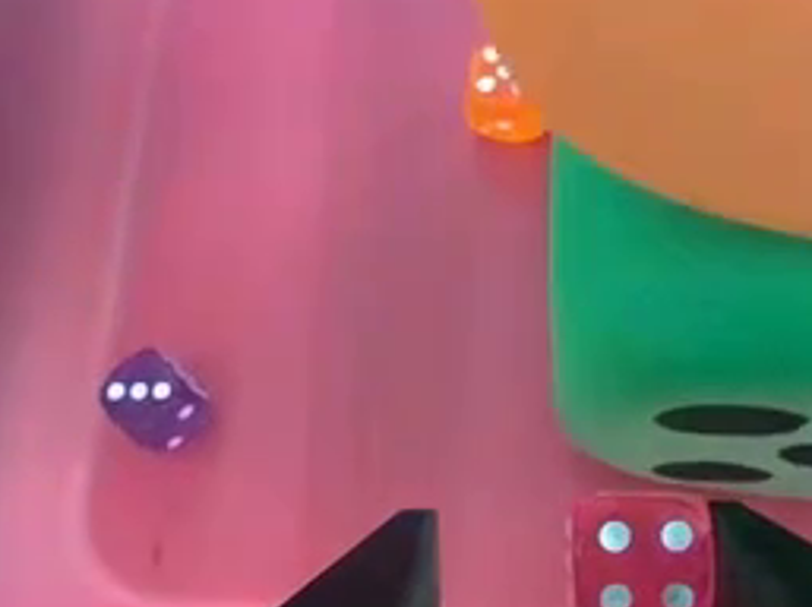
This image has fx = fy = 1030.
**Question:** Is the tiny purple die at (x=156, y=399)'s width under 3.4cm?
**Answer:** yes

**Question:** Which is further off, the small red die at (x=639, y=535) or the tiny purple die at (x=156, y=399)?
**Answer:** tiny purple die

